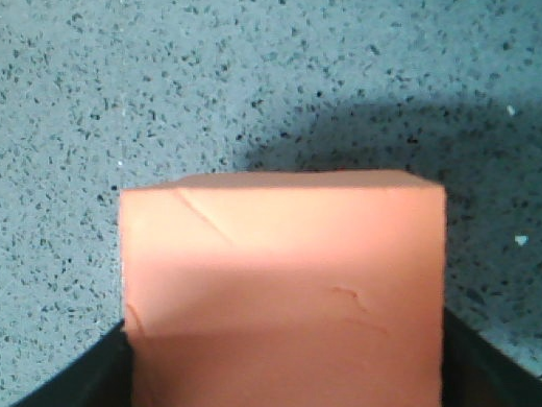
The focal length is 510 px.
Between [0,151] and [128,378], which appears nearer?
[128,378]

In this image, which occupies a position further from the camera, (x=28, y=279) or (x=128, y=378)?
(x=28, y=279)

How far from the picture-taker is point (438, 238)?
0.09 m

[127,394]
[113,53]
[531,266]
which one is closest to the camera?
[127,394]

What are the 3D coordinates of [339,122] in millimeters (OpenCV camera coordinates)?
(22, -26, 165)

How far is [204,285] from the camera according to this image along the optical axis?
95 mm

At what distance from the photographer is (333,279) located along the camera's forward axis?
9.2cm

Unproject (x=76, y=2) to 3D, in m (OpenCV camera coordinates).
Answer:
(-0.068, -0.071, 0.184)

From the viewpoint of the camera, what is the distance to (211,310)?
9.5 cm

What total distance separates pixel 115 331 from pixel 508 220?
118 millimetres

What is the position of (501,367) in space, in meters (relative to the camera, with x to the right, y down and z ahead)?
(0.037, 0.026, 0.081)

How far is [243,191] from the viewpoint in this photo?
0.313 feet

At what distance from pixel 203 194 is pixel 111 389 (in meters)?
0.04

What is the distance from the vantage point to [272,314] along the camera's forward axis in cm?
9.3

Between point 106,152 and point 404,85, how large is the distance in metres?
0.11

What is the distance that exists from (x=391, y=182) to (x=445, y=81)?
0.220 feet

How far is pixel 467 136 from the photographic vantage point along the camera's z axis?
0.511ft

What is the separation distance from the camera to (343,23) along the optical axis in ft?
0.53

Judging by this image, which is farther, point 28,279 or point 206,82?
point 28,279

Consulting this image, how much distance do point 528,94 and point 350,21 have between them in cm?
5.8

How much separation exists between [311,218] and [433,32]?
93 millimetres

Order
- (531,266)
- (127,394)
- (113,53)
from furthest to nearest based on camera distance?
1. (113,53)
2. (531,266)
3. (127,394)

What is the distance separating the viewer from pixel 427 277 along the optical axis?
0.09 meters
